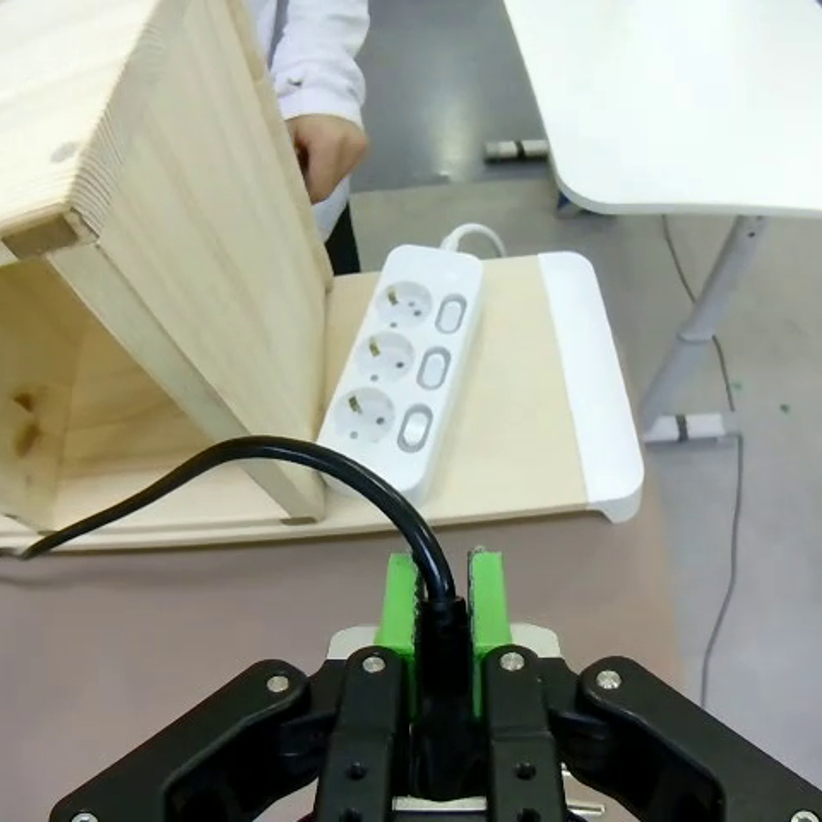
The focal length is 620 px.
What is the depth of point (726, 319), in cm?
152.6
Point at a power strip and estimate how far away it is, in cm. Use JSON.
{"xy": [403, 370], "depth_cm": 38.8}
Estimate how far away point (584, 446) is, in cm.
39.8
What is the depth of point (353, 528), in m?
0.390
